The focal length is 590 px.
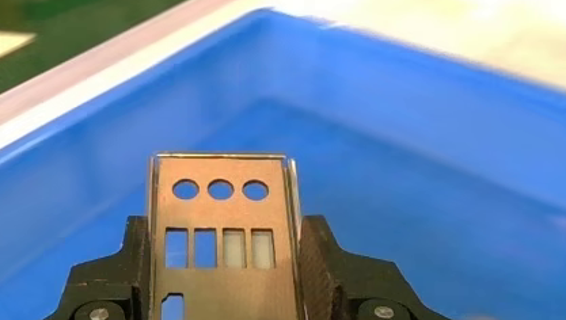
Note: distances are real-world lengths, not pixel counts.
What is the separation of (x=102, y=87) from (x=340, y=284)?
397mm

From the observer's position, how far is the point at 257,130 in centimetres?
45.3

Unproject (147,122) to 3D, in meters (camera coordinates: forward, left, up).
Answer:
(0.389, 0.091, 0.025)

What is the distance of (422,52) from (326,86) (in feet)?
0.251

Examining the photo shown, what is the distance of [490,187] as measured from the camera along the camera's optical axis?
1.356ft

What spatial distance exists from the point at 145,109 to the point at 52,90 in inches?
5.14

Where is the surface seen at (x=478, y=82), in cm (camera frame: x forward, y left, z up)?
(39.5, -11.8, 4.7)

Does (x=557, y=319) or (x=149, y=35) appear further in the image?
(x=149, y=35)

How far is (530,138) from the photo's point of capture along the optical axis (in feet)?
1.294

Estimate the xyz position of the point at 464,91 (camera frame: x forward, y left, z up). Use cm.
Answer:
(40.3, -11.2, 4.2)

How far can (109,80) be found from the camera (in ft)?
1.609

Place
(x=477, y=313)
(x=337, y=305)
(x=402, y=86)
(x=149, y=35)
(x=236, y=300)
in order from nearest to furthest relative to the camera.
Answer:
1. (x=337, y=305)
2. (x=236, y=300)
3. (x=477, y=313)
4. (x=402, y=86)
5. (x=149, y=35)

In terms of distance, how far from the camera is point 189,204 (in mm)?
175

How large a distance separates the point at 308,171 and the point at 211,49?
110 mm

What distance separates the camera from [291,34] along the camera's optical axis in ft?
1.476

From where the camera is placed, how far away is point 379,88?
1.422ft

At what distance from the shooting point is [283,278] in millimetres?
163

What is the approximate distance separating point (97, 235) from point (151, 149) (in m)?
0.073

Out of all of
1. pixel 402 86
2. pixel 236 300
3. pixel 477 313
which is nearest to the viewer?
pixel 236 300

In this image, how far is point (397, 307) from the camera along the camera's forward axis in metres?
0.121

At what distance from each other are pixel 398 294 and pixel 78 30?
3.170 metres

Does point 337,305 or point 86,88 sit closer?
point 337,305

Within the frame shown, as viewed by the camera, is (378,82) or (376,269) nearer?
(376,269)
